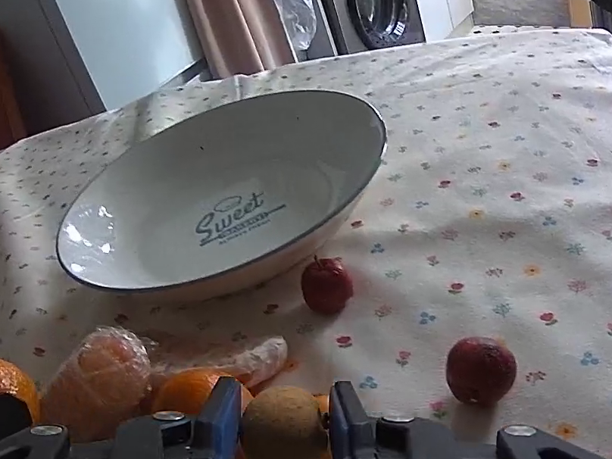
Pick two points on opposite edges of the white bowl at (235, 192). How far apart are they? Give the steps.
Physical span ≈ 19.1 cm
Opposite edges: (66, 269), (384, 131)
Span in the image = √((384 - 66)² + (269 - 131)²) = 347 px
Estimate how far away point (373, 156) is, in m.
0.288
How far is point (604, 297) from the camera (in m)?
0.211
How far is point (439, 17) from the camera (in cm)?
224.4
